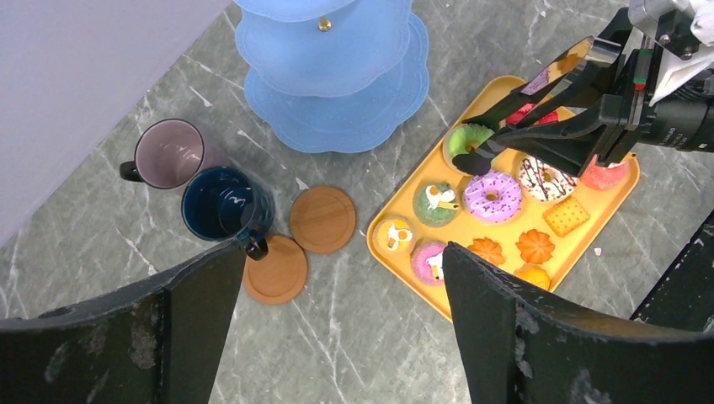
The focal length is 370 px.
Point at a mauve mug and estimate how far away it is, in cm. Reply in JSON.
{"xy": [174, 153], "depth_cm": 48.2}
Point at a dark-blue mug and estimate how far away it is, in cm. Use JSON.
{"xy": [226, 205], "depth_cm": 49.6}
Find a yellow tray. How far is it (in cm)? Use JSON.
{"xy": [601, 202], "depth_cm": 45.3}
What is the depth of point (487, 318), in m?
0.10
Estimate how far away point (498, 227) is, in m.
0.46
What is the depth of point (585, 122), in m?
0.27
